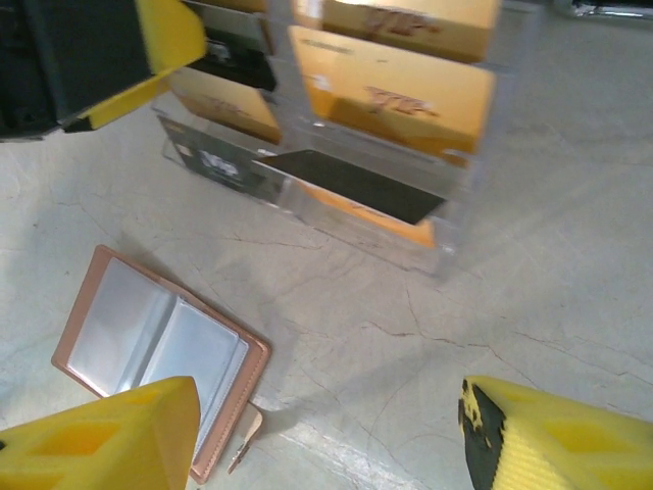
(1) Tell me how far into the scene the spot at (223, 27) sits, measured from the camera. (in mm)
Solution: 173 millimetres
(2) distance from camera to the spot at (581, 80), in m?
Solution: 0.210 metres
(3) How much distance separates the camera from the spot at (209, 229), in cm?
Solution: 28.8 centimetres
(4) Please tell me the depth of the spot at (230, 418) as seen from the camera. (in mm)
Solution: 264 millimetres
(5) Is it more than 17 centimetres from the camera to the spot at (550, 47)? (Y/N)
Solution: Y
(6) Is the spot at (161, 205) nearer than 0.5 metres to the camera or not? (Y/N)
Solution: Y
